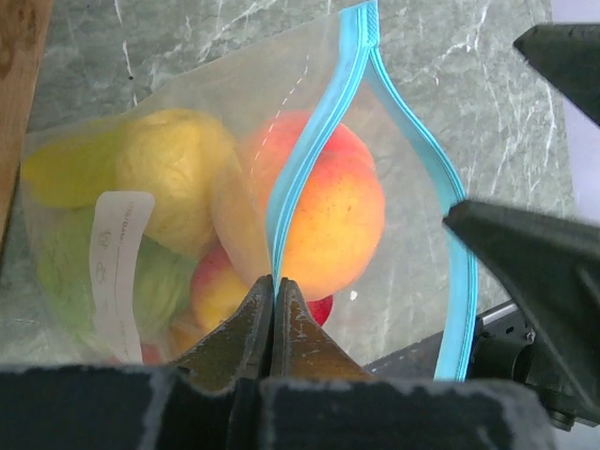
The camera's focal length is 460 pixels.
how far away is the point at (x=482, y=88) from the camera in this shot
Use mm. I'd say 569 millimetres.
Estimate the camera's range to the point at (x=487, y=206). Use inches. 5.1 inches from the camera.
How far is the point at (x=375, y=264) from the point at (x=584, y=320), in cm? Around 33.5 centimetres, point to point.
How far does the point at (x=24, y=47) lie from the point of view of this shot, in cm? That's 30.4 centimetres.
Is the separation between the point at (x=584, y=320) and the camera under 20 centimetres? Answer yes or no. Yes
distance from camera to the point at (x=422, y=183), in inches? About 20.0 inches from the camera.
